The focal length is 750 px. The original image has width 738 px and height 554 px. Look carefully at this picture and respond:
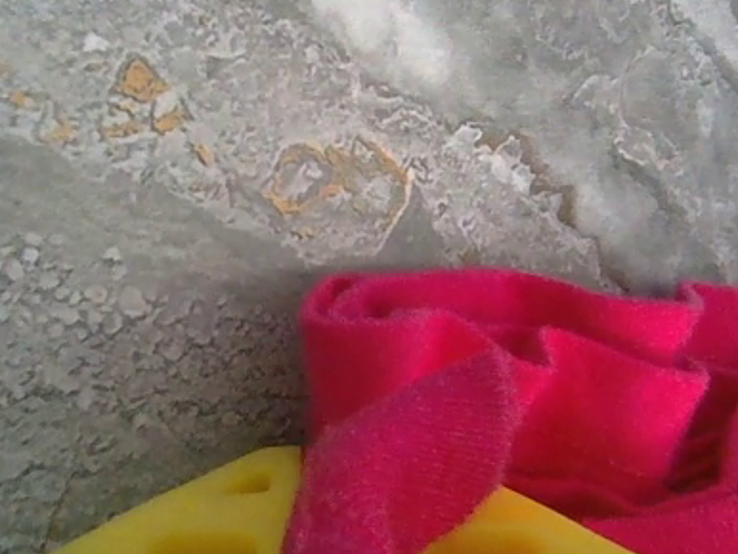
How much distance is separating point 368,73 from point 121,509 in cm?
6.1

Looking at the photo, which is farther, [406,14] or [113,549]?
[406,14]

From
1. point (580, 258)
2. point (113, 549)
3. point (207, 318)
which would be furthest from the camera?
point (580, 258)

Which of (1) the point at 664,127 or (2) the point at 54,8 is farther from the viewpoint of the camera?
(1) the point at 664,127

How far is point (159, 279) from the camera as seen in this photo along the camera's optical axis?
0.084 m

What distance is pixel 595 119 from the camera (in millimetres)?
126

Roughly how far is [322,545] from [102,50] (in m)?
0.055

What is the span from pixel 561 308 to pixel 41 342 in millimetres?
70

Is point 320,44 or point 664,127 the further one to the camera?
point 664,127

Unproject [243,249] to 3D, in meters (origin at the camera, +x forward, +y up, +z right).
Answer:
(0.090, 0.003, -0.015)

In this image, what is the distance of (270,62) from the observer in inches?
3.53

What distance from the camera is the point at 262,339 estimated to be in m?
0.093

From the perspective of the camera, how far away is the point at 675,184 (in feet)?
0.462

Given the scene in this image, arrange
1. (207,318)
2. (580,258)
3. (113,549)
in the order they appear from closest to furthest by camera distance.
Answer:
(113,549)
(207,318)
(580,258)

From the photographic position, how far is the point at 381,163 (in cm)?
10.1

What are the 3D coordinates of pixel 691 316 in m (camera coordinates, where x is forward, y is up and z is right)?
(0.120, -0.006, 0.050)

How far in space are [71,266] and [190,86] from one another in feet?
0.079

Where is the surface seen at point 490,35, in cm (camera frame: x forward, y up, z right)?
(11.0, 3.6, 1.8)

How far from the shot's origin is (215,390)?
3.54 inches

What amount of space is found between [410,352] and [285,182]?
0.026m

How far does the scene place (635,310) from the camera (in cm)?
11.3

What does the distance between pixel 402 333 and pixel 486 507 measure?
20mm

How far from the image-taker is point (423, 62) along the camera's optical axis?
10.4 centimetres
